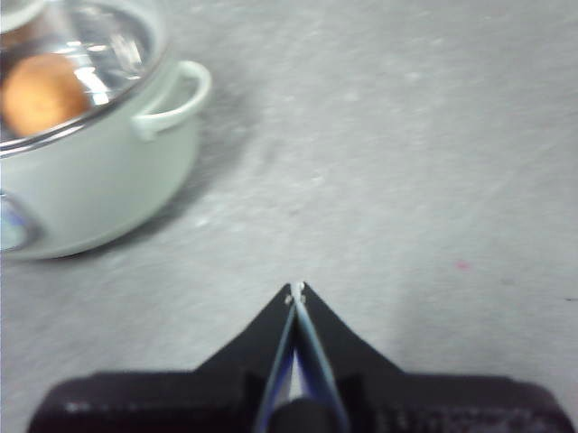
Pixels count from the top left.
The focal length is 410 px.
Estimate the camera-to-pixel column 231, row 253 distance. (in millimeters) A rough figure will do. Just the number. 364
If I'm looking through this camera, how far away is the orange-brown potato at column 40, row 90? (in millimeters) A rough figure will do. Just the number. 332
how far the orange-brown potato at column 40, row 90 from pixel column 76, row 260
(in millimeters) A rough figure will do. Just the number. 144
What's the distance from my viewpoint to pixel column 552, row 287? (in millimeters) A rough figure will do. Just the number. 345
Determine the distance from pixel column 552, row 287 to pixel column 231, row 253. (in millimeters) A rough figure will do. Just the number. 276
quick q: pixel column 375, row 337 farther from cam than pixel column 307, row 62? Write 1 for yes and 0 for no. 0
